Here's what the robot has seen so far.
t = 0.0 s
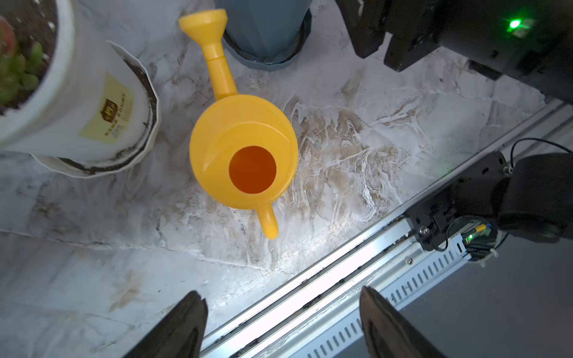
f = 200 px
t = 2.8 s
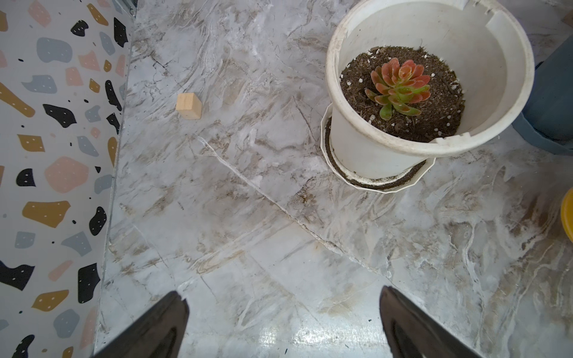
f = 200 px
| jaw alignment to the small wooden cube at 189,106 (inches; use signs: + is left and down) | 6.1, -1.9 |
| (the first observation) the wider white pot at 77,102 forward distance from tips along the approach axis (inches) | 4.3 |
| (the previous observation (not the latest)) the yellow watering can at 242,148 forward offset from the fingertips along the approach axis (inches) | 4.0 |
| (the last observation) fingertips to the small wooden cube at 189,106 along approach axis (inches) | 11.4 |
